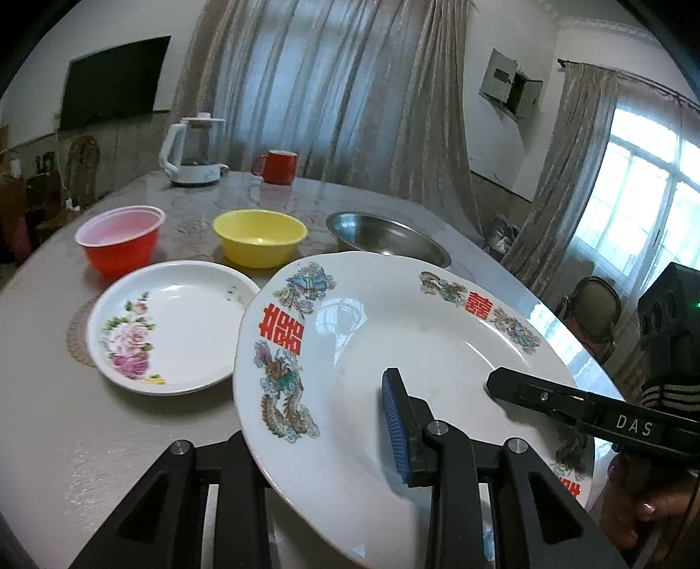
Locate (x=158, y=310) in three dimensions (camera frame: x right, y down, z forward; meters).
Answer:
(-0.168, 0.004, 0.195)

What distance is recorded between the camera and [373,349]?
14.9 cm

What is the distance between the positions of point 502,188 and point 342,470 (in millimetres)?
2987

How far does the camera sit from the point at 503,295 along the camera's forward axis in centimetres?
44.7

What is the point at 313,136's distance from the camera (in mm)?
1554

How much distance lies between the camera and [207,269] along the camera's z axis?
0.23 m

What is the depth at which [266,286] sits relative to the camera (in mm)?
119

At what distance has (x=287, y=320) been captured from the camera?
0.12 meters

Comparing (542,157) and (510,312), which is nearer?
(510,312)

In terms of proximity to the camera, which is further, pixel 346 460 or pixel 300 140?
pixel 300 140

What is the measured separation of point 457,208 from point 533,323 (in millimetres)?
1773

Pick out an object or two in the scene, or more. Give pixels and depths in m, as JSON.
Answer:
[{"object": "dragon plate", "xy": [393, 350], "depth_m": 0.155}]

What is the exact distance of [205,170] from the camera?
1.658 feet

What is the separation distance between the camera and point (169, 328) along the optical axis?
186mm

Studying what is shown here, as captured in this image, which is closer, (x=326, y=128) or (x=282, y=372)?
(x=282, y=372)

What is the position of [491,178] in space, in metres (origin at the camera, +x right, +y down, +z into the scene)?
(1.428, -1.262, 2.197)

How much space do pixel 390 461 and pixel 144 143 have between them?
87.66 inches

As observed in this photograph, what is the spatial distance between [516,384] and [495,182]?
282.8 centimetres
